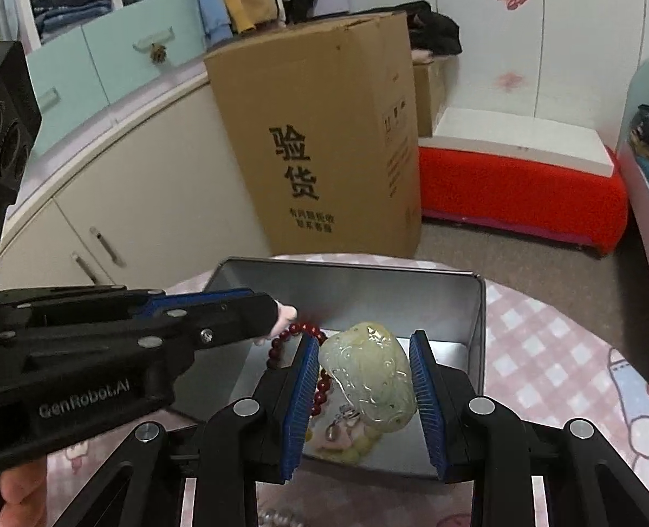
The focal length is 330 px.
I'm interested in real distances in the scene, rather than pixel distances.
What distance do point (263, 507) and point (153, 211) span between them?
769 millimetres

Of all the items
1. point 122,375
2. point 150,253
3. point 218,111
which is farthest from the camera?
point 218,111

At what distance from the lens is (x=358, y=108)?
2.129 ft

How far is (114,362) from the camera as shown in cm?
6.8

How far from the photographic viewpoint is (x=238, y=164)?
95.6cm

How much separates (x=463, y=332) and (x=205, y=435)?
155mm

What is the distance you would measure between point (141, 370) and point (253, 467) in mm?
38

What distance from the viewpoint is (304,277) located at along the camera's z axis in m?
0.182

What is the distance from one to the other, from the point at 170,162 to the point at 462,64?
42.81 inches

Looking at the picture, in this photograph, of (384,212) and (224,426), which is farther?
(384,212)

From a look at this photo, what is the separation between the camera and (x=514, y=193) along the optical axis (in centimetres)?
97.4

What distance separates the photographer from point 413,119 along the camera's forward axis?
0.884 meters

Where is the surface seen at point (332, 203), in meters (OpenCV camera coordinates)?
(0.020, -0.160, 0.893)

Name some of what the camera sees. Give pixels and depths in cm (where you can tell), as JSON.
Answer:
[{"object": "dark red bead bracelet", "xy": [284, 337]}, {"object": "tall cardboard box", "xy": [323, 131], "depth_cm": 73.0}, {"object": "red bench", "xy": [518, 186], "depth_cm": 94.9}, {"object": "open grey tin", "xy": [345, 271], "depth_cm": 16.8}, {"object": "pale green carved pendant", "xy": [367, 376], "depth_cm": 11.2}]

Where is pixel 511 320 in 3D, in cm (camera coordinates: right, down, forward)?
(12.1, 3.7, 19.2)

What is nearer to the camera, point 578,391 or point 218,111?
point 578,391

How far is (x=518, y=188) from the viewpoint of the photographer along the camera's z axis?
3.118ft

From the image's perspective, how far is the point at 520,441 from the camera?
0.188 ft
